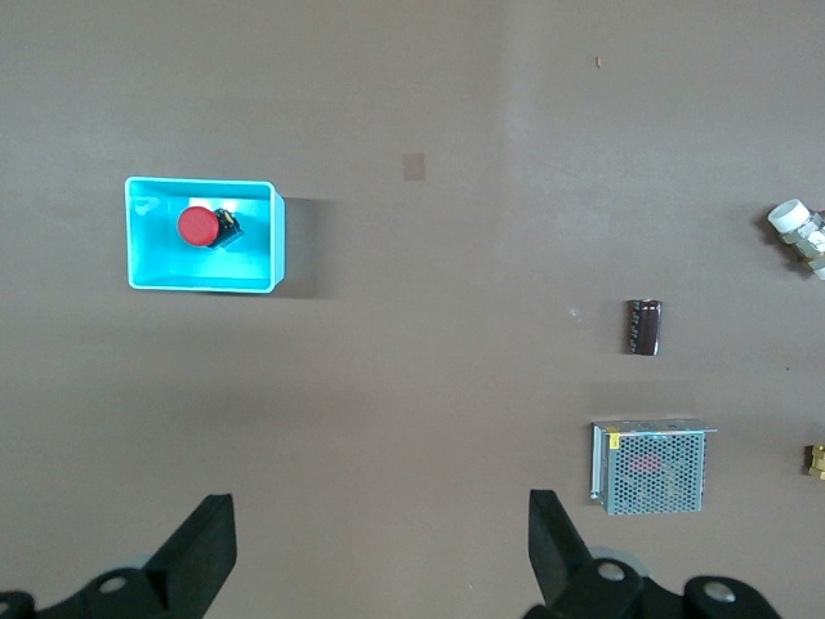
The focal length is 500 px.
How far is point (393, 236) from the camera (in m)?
0.560
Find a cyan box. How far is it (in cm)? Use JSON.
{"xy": [164, 263], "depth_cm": 54.6}
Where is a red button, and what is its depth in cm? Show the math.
Position in the image: (199, 226)
Endpoints: (178, 226), (218, 226)
Apparent size = 218 − 178 = 40 px
Actual size ≈ 3.8 cm
Depth = focal length × actual size ÷ apparent size = 500 × 3.8 ÷ 40 = 47.5 cm
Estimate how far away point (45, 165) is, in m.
0.542
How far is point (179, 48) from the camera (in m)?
0.529
